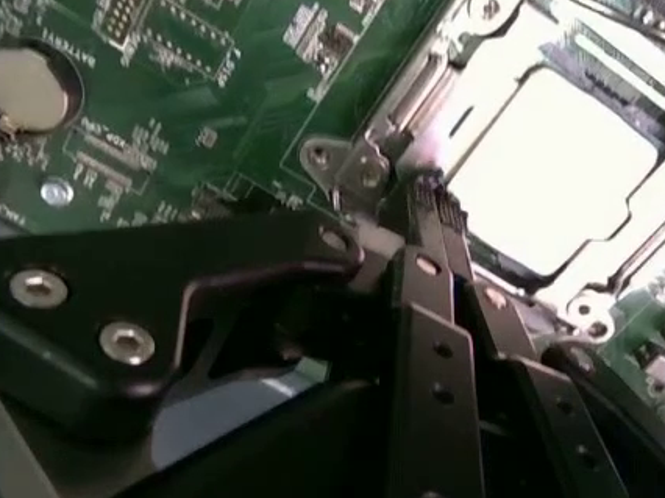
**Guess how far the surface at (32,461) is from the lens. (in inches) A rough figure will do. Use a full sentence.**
The camera sees the surface at (32,461) at a depth of 3 inches.

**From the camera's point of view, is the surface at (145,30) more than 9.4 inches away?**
Nope.

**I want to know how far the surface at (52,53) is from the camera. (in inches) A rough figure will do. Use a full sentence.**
In camera coordinates, the surface at (52,53) has a depth of 6 inches.

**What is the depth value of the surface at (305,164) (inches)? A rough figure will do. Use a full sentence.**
Along the camera's viewing axis, the surface at (305,164) is 6 inches out.

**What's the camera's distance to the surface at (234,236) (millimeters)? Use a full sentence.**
From the lens, the surface at (234,236) is about 102 millimeters away.

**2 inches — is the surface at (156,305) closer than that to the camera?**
Nope.

